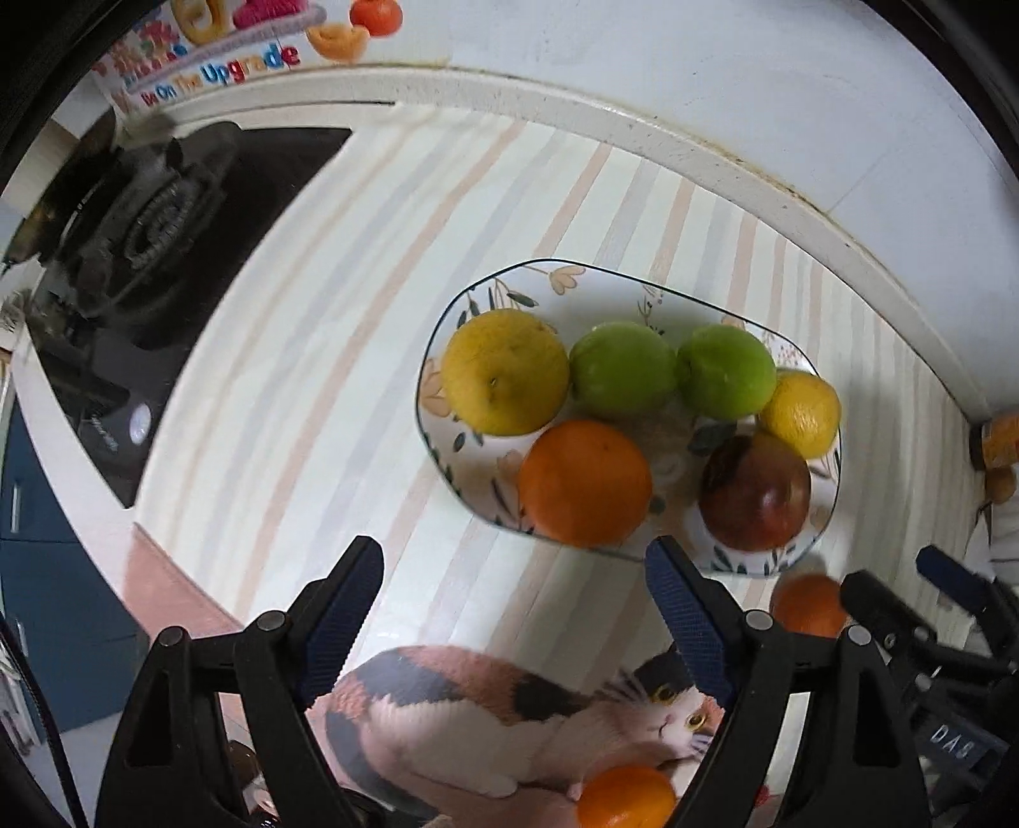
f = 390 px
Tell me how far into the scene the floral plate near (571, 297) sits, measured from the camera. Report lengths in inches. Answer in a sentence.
Seen from the camera, the floral plate near (571, 297) lies at a depth of 8.9 in.

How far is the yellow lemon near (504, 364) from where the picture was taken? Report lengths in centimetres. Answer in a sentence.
From the lens, the yellow lemon near (504, 364) is about 15.8 cm away.

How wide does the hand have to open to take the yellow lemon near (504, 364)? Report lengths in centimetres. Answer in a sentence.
The physical width of the yellow lemon near (504, 364) comes out to 5.7 cm.

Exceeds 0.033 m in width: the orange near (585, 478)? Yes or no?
Yes.

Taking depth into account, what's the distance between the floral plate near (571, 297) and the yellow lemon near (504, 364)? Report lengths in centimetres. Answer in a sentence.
The vector from the floral plate near (571, 297) to the yellow lemon near (504, 364) has a length of 9.5 cm.

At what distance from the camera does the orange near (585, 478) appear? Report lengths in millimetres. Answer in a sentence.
The camera is separated from the orange near (585, 478) by 162 mm.

